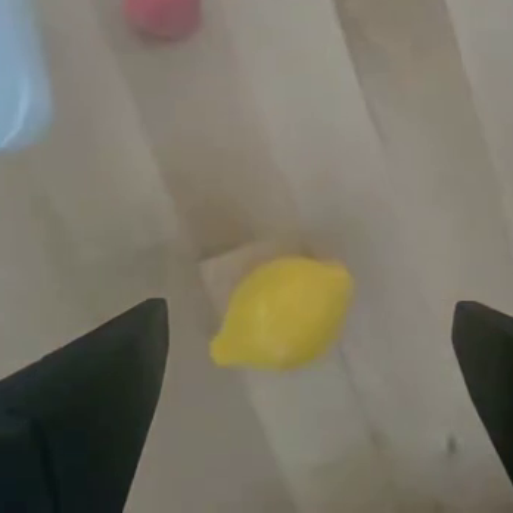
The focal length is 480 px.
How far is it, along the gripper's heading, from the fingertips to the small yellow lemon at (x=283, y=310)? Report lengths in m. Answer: 0.059 metres
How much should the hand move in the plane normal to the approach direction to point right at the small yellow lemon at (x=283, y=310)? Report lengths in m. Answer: 0.007 metres to the left / 0.028 metres down
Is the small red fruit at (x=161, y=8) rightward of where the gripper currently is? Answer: Nope
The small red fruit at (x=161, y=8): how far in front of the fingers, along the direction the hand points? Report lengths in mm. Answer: 108 millimetres
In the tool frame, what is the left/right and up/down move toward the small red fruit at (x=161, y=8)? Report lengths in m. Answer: 0.054 metres to the left / 0.077 metres up
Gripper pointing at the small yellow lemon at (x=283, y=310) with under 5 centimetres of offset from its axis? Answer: Yep
